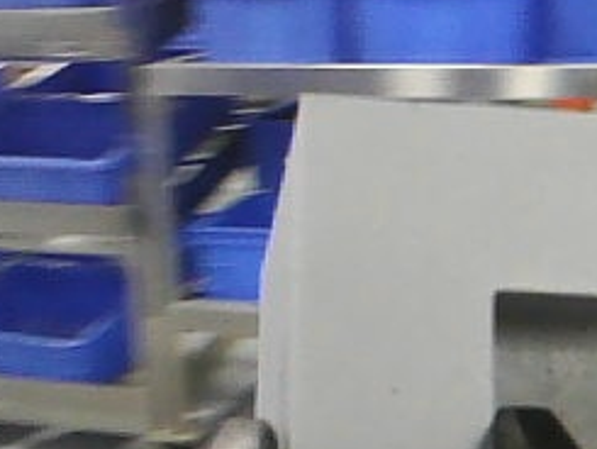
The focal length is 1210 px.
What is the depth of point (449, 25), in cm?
218.8
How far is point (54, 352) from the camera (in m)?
2.635
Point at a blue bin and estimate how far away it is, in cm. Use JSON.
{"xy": [420, 18], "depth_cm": 220.8}
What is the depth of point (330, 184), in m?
0.122
